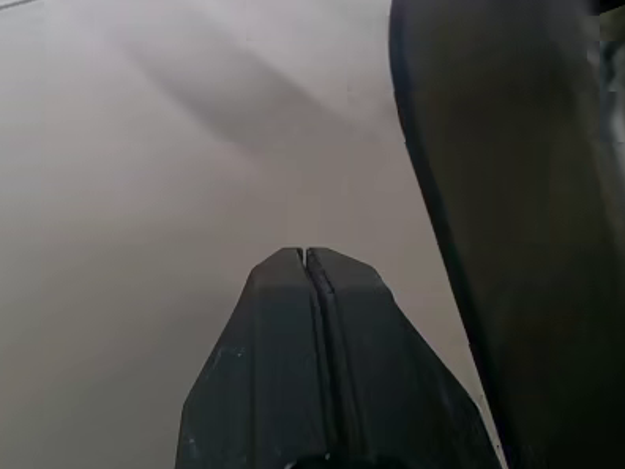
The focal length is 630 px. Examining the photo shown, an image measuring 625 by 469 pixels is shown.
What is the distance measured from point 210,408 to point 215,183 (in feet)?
0.26

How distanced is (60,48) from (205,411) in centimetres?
11.2

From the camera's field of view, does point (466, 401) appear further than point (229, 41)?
No

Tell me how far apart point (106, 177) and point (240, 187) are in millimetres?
30

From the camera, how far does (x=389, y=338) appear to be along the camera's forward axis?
71 millimetres

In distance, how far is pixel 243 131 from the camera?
5.97 inches

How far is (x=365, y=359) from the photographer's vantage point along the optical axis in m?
0.07

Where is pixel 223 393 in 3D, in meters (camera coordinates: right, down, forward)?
(-0.009, 0.017, 0.065)

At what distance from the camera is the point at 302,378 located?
0.06 meters

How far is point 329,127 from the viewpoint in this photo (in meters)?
0.17

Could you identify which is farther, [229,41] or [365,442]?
[229,41]

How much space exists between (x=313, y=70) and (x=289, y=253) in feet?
0.34

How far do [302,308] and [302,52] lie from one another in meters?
0.13

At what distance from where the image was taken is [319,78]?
0.591 ft

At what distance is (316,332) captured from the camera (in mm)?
70

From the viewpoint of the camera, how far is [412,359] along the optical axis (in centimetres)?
6.9

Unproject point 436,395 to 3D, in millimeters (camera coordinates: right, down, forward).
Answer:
(13, 17, 67)

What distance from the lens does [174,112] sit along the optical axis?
145mm

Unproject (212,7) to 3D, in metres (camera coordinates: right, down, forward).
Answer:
(-0.030, -0.067, 0.180)
